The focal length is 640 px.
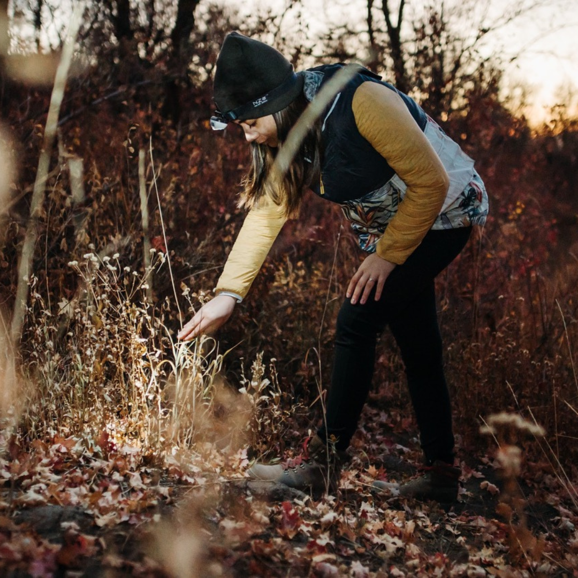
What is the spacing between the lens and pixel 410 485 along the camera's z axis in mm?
2873

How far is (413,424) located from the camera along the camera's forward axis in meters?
4.23

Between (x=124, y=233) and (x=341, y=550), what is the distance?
250cm

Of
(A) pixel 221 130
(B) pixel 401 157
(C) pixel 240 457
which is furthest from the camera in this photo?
(A) pixel 221 130

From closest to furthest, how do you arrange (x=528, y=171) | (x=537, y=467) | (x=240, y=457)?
(x=240, y=457) < (x=537, y=467) < (x=528, y=171)

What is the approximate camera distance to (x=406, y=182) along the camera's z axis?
2.22m

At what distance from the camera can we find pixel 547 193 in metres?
8.55

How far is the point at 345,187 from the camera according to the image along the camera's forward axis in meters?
2.33

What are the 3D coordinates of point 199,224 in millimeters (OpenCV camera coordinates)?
(-633, -458, 4523)

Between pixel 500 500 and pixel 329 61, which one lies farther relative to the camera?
pixel 329 61

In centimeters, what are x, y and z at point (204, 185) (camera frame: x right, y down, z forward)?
(-62, -76, 471)

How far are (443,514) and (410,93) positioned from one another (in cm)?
396

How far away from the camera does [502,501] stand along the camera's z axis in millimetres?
3111

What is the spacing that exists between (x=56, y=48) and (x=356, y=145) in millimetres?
3711

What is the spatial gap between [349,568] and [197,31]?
18.3 feet

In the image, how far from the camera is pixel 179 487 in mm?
2480

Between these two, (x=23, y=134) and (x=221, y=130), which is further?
(x=221, y=130)

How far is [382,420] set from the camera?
13.8 feet

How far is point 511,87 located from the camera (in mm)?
6406

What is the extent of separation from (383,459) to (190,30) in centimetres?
475

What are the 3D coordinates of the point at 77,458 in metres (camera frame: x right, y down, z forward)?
(-0.86, 0.69, 2.58)

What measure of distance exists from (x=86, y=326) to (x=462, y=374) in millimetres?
2416

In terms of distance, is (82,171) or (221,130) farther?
(221,130)
